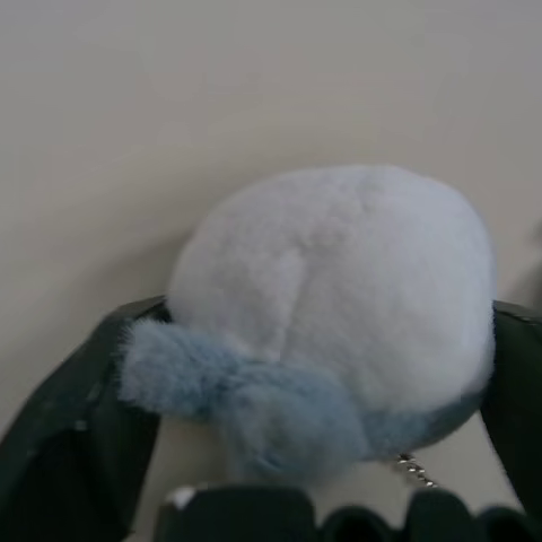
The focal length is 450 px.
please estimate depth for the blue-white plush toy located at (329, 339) About 69 millimetres.
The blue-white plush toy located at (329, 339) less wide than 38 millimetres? No.
